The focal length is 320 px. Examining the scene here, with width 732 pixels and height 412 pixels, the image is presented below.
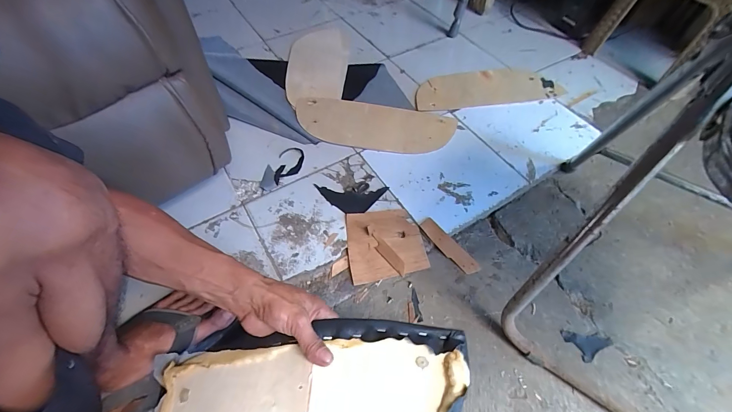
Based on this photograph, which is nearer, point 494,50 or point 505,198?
point 505,198

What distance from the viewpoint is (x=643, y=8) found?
3.690ft

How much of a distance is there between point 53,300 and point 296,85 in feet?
2.542

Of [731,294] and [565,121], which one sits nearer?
[731,294]

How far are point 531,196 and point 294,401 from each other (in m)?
0.659

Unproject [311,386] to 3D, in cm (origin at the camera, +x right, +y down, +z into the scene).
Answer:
(-6.1, 20.2, 35.2)

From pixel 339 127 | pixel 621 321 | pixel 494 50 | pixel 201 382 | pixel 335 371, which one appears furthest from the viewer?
pixel 494 50

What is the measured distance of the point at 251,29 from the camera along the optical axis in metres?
1.048

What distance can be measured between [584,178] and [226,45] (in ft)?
3.618

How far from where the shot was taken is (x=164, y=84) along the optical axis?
0.478 metres

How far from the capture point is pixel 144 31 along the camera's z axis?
419mm

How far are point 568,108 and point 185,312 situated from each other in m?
1.046

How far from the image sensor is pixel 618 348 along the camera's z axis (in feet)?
1.801

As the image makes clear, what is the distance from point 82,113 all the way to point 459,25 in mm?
1062

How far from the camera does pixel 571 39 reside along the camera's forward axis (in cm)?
107.2

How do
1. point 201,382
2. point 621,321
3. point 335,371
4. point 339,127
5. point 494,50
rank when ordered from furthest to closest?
point 494,50, point 339,127, point 621,321, point 201,382, point 335,371

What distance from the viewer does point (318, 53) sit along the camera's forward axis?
0.969 m

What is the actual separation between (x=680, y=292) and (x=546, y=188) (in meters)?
0.306

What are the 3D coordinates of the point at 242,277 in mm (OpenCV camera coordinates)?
(-146, 85, 374)

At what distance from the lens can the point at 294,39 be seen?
1.025 metres

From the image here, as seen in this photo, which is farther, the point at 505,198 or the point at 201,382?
the point at 505,198

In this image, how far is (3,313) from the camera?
22.4 cm

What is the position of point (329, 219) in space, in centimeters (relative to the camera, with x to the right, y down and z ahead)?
(-7.9, 2.9, 67.7)
